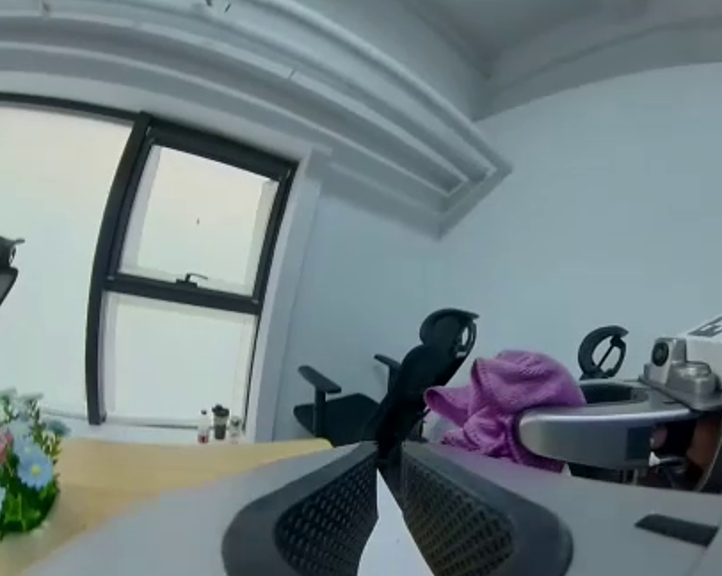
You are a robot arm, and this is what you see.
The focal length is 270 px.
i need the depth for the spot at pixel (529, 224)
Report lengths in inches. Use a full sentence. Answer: Measured from the camera, the spot at pixel (529, 224) is 51.5in away.
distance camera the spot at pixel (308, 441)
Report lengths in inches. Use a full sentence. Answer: The spot at pixel (308, 441) is at a depth of 21.4in.
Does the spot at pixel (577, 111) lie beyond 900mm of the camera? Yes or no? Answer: Yes
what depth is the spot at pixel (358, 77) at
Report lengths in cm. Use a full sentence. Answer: The camera sees the spot at pixel (358, 77) at a depth of 112.9cm.
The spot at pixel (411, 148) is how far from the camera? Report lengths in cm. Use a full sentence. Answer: From where the picture was taken, the spot at pixel (411, 148) is about 158.1cm away.
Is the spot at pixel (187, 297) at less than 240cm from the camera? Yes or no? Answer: Yes
